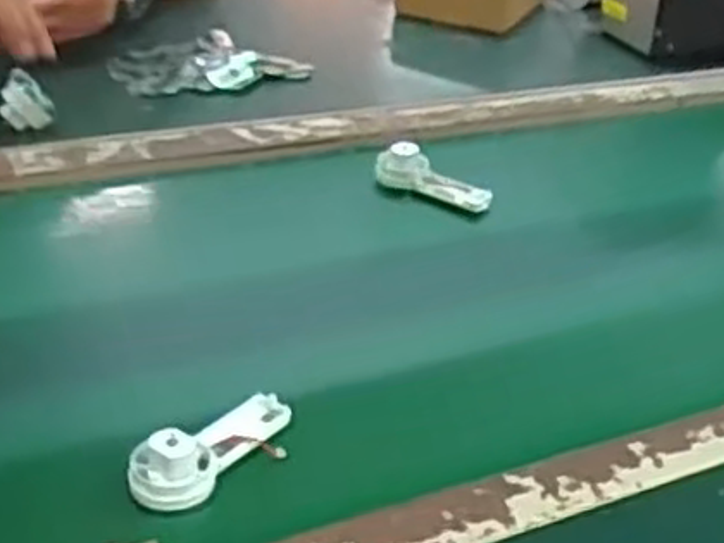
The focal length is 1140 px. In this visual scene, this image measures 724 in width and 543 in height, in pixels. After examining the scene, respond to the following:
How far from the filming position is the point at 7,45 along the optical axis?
85.4cm

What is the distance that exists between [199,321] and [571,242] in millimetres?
301

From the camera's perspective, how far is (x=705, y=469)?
586mm

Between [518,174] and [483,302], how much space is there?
0.12m

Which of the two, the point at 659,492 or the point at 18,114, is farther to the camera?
the point at 18,114

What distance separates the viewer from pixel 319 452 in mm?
599

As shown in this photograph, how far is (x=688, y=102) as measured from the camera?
42.72 inches

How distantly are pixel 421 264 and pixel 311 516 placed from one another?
0.26 metres

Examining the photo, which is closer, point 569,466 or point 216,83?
point 569,466

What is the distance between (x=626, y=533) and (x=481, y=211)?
0.34 metres

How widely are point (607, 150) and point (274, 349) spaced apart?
0.38m

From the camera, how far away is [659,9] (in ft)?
3.64

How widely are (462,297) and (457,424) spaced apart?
0.484 feet

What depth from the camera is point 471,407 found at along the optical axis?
68.4 cm

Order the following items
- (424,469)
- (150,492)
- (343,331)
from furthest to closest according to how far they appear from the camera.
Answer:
(343,331), (424,469), (150,492)

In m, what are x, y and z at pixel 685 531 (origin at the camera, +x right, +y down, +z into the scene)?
(0.158, 0.128, 0.544)

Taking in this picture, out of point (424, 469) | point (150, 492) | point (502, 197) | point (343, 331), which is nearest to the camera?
point (150, 492)

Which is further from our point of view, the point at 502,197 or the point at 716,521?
the point at 502,197

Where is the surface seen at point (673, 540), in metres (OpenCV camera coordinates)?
(0.151, 0.131, 0.540)

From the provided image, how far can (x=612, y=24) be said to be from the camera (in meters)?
1.17

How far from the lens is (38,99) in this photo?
34.74 inches

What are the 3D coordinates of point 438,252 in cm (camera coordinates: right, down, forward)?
(5.5, -1.3, 81.0)

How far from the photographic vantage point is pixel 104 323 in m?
0.70
